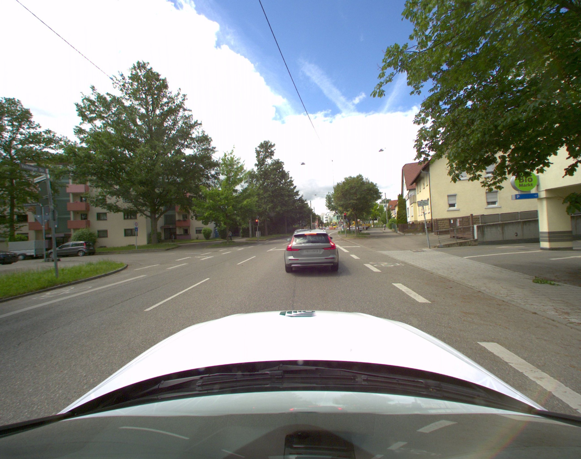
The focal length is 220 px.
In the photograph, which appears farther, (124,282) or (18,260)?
(18,260)

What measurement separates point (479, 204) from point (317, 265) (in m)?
23.8

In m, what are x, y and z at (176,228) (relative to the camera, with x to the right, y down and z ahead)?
(-22.47, 0.16, 41.45)

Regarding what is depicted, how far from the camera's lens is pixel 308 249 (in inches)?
275

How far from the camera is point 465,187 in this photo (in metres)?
22.6

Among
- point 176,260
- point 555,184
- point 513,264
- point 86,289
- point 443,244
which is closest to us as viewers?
point 86,289

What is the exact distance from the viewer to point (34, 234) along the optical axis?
32575 mm

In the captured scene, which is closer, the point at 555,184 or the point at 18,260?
the point at 555,184

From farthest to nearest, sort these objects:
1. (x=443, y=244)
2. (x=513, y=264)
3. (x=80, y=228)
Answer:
(x=80, y=228) > (x=443, y=244) > (x=513, y=264)

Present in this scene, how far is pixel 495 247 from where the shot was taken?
38.6ft

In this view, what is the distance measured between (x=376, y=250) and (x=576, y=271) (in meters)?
7.68

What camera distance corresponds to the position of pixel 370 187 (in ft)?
78.0

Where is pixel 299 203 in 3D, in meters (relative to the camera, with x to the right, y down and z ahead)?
(1.16, -5.54, 50.23)

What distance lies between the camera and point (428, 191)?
25401 mm

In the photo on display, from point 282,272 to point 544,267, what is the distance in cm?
846

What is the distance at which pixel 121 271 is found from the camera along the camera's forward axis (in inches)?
408

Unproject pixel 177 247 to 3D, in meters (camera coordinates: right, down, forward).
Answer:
(-14.46, 2.42, 26.89)

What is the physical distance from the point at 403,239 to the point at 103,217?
43054 millimetres

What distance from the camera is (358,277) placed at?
6534mm

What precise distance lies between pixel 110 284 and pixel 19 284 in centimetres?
251

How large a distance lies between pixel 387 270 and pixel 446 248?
23.8 ft

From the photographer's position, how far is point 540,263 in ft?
24.6

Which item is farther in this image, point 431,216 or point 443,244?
point 431,216
